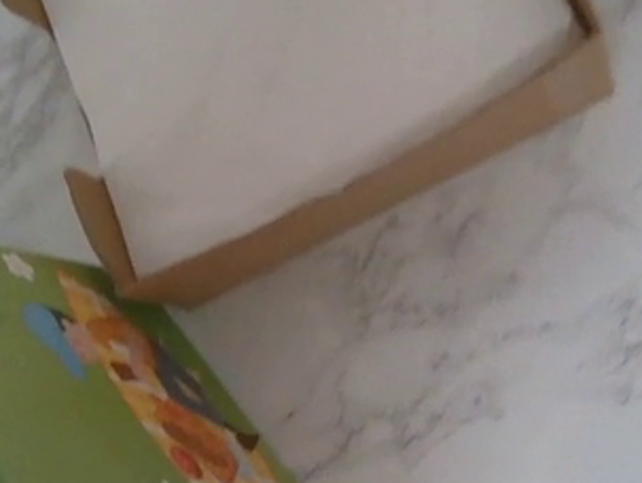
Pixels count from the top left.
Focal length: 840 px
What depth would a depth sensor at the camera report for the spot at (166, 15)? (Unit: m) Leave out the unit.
0.373
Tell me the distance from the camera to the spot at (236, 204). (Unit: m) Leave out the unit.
0.343
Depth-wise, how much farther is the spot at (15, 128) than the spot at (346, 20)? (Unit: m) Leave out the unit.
0.088
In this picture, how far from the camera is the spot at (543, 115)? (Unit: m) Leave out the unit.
0.316
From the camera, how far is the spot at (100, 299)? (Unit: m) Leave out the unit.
0.339
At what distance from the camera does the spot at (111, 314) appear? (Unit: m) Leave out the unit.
0.337
